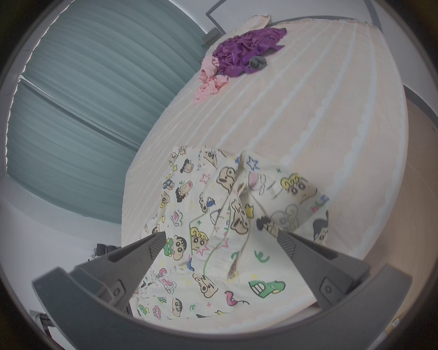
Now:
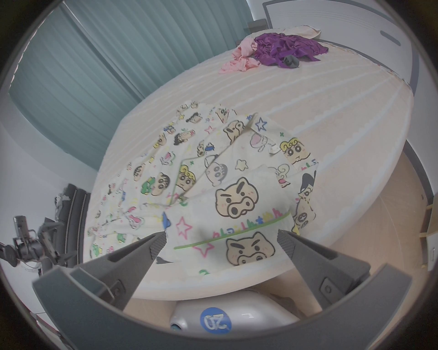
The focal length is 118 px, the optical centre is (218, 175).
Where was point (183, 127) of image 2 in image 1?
[180, 179]
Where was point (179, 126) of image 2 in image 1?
[176, 178]
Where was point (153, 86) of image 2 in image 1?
[143, 132]
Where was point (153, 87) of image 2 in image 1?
[143, 133]
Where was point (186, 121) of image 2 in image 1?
[180, 171]
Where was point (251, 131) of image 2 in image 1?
[246, 171]
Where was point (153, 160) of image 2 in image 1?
[165, 220]
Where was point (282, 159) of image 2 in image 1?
[287, 199]
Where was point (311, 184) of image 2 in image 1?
[325, 226]
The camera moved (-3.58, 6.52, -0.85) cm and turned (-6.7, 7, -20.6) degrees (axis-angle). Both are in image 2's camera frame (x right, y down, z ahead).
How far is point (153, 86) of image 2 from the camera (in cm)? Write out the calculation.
Match in image 1: (143, 132)
Lens distortion: too large to triangulate
Estimated depth ≈ 111.2 cm
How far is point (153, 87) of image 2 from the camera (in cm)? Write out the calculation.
Match in image 1: (143, 133)
Lens distortion: too large to triangulate
Estimated depth ≈ 111.7 cm
